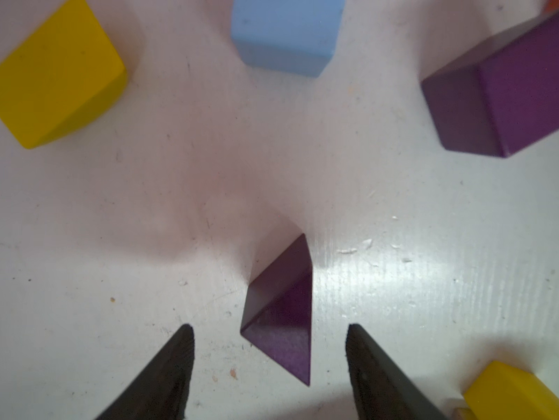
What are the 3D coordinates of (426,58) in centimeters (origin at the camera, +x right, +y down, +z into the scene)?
(5.6, -5.5, 9.2)

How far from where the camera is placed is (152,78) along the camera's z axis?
0.093 m

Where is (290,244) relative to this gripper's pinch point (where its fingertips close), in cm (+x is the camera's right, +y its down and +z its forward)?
(0.9, -3.3, 1.8)

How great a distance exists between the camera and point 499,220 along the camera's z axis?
11.3 centimetres

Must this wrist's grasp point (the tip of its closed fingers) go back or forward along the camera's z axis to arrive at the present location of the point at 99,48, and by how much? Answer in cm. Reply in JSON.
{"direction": "back", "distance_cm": 2.0}

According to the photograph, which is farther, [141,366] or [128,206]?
[141,366]

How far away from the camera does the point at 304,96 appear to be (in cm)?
9.6

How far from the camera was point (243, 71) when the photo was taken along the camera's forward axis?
0.093 m

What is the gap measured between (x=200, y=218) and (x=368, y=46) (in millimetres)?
98

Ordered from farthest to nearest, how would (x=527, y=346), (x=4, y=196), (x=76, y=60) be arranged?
(x=527, y=346)
(x=4, y=196)
(x=76, y=60)

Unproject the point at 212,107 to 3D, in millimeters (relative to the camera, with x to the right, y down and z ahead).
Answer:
(-28, -40, 97)

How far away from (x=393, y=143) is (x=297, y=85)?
4.7cm

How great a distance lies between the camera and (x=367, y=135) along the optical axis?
0.331 feet

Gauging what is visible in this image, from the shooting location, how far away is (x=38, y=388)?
0.145m

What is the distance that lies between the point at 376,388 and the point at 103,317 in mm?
140

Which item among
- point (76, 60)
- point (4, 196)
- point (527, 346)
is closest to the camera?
point (76, 60)

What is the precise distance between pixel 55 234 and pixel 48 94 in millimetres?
67

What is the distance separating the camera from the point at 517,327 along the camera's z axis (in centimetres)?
13.2

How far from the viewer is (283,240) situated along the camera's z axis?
115 mm

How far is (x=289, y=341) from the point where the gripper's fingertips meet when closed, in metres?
0.008

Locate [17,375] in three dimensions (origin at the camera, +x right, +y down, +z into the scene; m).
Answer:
(-0.165, 0.097, 0.141)

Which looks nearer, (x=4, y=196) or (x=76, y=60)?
(x=76, y=60)

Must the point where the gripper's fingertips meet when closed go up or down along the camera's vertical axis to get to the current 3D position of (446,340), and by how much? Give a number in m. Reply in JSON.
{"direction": "down", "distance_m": 0.018}

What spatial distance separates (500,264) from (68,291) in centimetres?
22.3

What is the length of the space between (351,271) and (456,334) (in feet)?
0.230

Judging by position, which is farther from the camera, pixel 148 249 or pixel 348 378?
pixel 348 378

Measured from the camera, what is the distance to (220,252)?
11.7 cm
